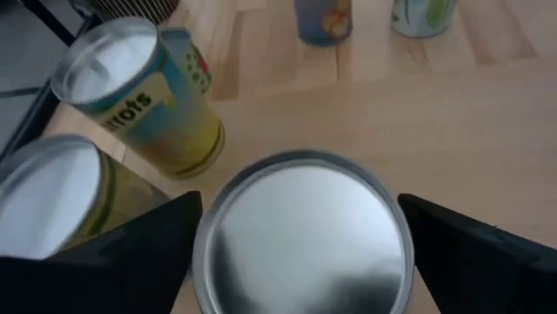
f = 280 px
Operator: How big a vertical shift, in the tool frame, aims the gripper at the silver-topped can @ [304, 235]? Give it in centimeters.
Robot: 0.2 centimetres down
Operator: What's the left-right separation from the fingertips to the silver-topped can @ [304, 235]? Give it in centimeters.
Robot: 0.2 centimetres left
